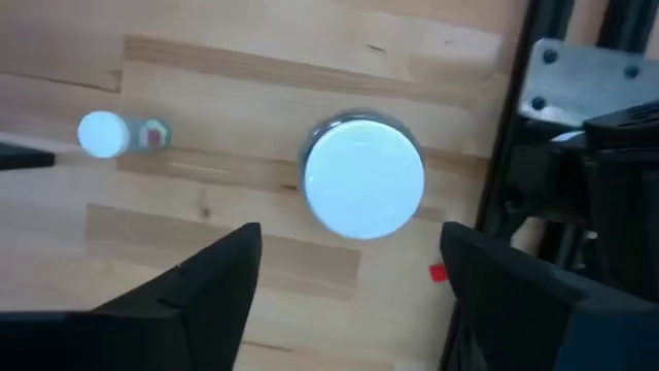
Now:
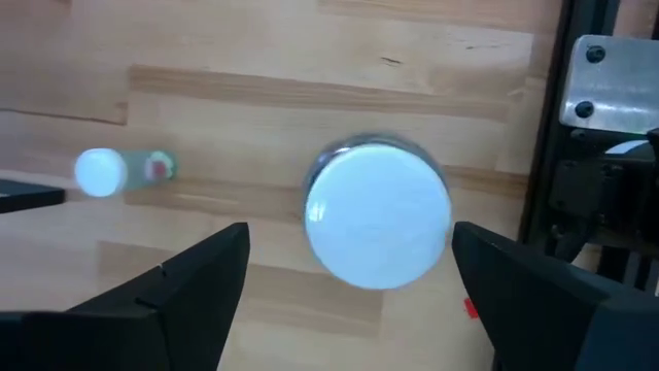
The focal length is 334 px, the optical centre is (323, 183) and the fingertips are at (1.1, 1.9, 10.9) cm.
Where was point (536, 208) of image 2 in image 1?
[494, 188]
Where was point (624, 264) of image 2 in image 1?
[562, 233]
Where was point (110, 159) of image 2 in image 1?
[114, 121]
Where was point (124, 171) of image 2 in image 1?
[126, 134]
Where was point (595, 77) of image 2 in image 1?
[549, 76]
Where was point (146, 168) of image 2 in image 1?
[142, 135]
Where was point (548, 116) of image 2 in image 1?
[509, 108]
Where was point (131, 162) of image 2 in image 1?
[131, 127]
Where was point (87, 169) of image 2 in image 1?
[90, 131]
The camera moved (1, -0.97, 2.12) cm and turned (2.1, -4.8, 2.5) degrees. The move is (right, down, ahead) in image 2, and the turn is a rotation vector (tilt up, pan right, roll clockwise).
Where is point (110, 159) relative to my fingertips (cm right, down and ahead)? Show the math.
In image 1: (114, 121)
Lens distortion: small
Corrected for the turn = (114, 121) rotated by (-2.1, 4.8, -2.5) degrees = (150, 144)
Shift in x = 150 - 110 = 40 px
Pixels from centre = 150 - 323 = -173 px
Depth = (focal length * move right - pixels from centre * move ahead) / shift = (334 * 1 - (-173) * 2.12) / 40 = (334 - (-366.76)) / 40 = 700.76 / 40 = 17.5 cm
Right of the camera = (x - centre x) * depth / focal length = (110 - 323) * 17.5 / 334 = -11.2 cm
Down from the camera = (y - centre y) * depth / focal length = (159 - 183) * 17.5 / 334 = -1.3 cm
Offset = (right, down, depth) - fingertips = (-11.2, -1.3, 17.5) - (1.1, 1.9, 10.9) = (-12.3, -3.2, 6.6) cm
Would the fingertips close on that exact spot? no
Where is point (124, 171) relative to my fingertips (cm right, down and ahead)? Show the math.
In image 1: (126, 134)
Lens distortion: small
Corrected for the turn = (126, 134) rotated by (-2.1, 4.8, -2.5) degrees = (161, 156)
Shift in x = 161 - 124 = 37 px
Pixels from centre = 161 - 323 = -162 px
Depth = (focal length * move right - pixels from centre * move ahead) / shift = (334 * 1 - (-162) * 2.12) / 37 = (334 - (-343.44)) / 37 = 677.44 / 37 = 18.3 cm
Right of the camera = (x - centre x) * depth / focal length = (124 - 323) * 18.3 / 334 = -10.9 cm
Down from the camera = (y - centre y) * depth / focal length = (171 - 183) * 18.3 / 334 = -0.7 cm
Offset = (right, down, depth) - fingertips = (-10.9, -0.7, 18.3) - (1.1, 1.9, 10.9) = (-12.0, -2.6, 7.4) cm
Would the fingertips close on that exact spot? no
